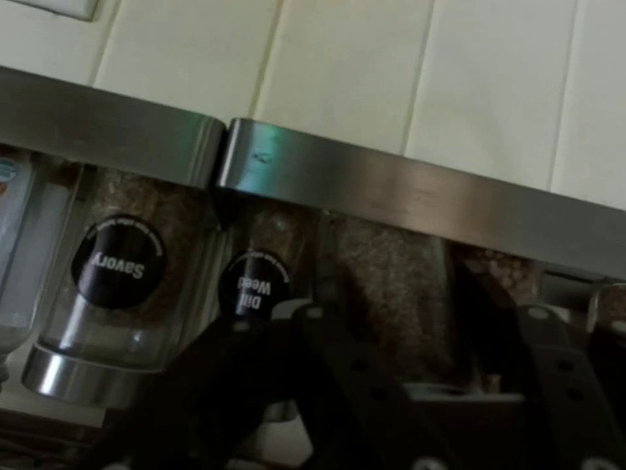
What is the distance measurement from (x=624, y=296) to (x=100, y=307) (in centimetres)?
21.6

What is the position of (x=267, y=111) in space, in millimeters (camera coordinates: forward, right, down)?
(253, -24, -65)

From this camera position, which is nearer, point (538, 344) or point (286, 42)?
point (538, 344)

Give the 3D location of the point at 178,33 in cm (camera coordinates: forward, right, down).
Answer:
(25.5, -7.2, -10.7)

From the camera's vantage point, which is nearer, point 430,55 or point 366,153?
point 366,153

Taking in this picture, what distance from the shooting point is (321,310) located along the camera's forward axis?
126mm

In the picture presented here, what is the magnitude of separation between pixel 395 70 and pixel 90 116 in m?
0.17

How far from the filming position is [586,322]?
0.823ft

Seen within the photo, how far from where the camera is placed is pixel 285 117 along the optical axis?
25.4cm

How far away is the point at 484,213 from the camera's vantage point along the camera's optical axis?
163 mm

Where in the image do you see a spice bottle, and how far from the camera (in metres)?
(398, 303), 0.149 metres

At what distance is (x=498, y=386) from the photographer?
14.0 cm

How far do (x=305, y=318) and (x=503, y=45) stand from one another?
22.8 centimetres

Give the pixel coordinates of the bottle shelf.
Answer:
[447, 196]

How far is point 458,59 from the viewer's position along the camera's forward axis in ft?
0.89

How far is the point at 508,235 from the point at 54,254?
172 millimetres

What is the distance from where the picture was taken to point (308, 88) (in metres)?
0.26

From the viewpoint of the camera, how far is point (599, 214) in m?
0.17

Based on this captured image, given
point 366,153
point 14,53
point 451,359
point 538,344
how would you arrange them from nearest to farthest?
point 538,344
point 451,359
point 366,153
point 14,53
